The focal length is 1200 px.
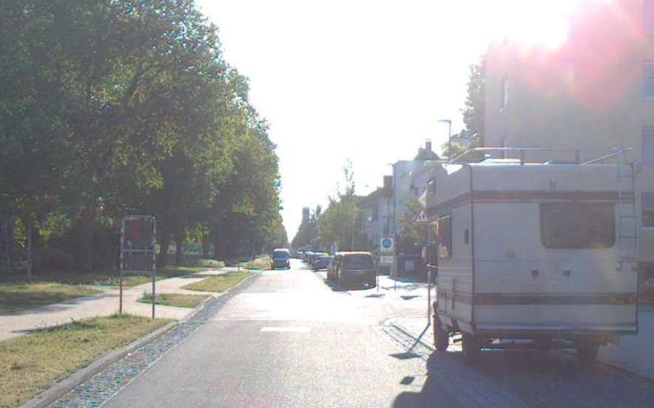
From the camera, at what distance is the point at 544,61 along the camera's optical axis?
52807 millimetres

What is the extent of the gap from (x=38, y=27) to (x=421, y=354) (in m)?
28.8

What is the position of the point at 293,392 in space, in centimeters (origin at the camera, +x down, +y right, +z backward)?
(195, -37, -1291)

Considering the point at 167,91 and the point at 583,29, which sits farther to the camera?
the point at 583,29

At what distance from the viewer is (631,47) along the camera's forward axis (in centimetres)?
5264

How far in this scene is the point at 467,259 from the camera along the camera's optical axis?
15683mm

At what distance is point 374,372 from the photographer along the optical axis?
15.4 metres

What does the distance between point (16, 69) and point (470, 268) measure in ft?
104

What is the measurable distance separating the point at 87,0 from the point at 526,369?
34.0m

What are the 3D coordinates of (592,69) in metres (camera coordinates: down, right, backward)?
(-5.65, 11.66, -52.71)

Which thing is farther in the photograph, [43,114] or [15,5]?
[15,5]

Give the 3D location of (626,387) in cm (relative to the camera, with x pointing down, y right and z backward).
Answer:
(201, 345, -1367)

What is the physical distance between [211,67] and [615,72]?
58.0ft

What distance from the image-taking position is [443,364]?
16868mm

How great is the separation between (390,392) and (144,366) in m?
4.31

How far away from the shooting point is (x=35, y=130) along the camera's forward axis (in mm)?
39115

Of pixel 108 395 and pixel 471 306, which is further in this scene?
pixel 471 306

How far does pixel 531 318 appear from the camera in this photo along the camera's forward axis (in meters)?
15.2

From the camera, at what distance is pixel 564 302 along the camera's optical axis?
50.2 ft

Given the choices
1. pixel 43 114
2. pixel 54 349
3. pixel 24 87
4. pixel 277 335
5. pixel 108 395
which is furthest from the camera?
pixel 24 87

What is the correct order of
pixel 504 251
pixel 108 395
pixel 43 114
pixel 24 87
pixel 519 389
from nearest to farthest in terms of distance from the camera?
pixel 108 395 → pixel 519 389 → pixel 504 251 → pixel 43 114 → pixel 24 87

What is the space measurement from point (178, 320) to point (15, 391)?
15.1 m

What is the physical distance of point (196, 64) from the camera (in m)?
50.4
